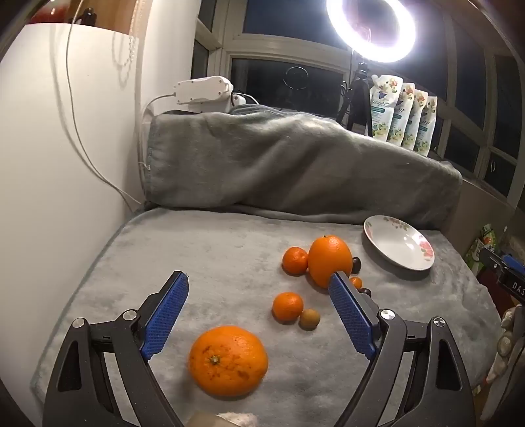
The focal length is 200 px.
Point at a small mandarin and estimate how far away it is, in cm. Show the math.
Position in the image: (294, 260)
Edge pixels: (294, 246), (294, 276)
Apparent size = 276 − 246 = 30 px
Actual size ≈ 4.4 cm
Distance from the camera = focal length × actual size / apparent size = 200 × 4.4 / 30 = 29.3 cm
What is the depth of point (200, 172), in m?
0.374
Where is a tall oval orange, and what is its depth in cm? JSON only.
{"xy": [330, 259], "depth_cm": 24.4}
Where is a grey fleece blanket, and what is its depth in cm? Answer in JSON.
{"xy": [203, 256], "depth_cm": 30.1}
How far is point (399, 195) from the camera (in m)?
0.394
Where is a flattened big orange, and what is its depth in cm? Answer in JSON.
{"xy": [228, 360], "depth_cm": 13.3}
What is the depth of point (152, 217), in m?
0.367
